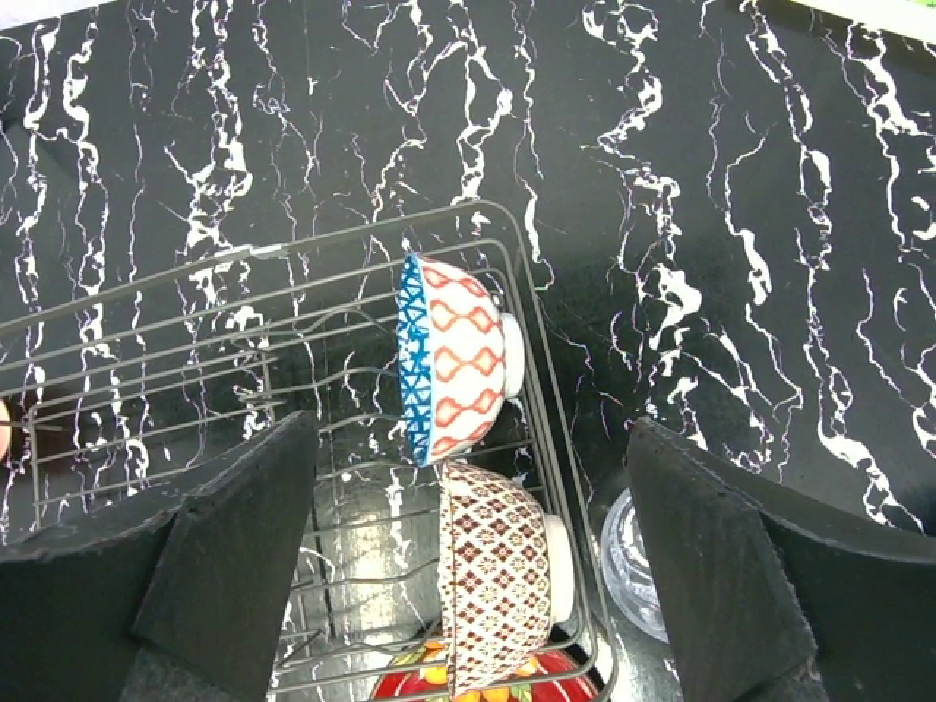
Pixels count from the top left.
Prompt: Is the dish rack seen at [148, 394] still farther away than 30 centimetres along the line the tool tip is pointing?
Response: No.

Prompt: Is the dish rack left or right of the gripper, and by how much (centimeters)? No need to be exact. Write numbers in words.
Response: Twenty-five centimetres to the left.

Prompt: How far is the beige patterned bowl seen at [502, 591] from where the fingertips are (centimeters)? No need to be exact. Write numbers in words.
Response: Fourteen centimetres.

